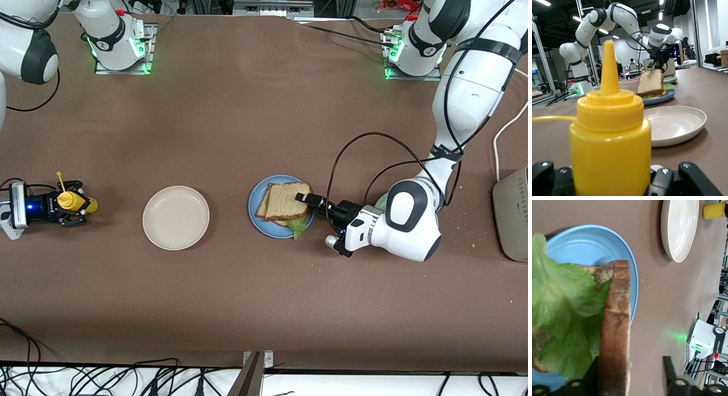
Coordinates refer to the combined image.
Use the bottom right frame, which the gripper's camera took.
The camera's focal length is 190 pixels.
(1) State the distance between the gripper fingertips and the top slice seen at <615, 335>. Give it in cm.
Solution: My estimate: 5.1 centimetres.
